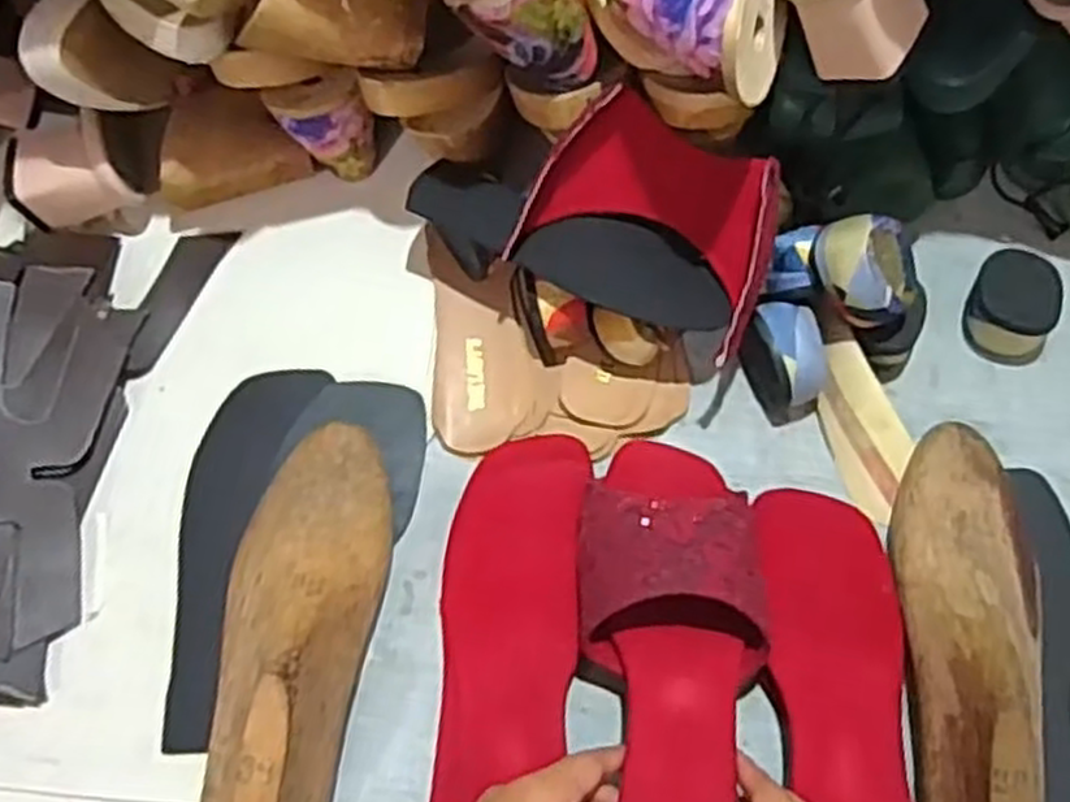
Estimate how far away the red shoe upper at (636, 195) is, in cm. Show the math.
Opposite edges: (541, 170), (763, 285)
Physical size ~ 13.9 cm
Apparent size = sqrt((763 - 541)**2 + (285 - 170)**2) = 250 px
Focal length ~ 970 px
Distance from the camera = focal length * physical size / apparent size = 970 * 13.9 / 250 = 53.9 cm
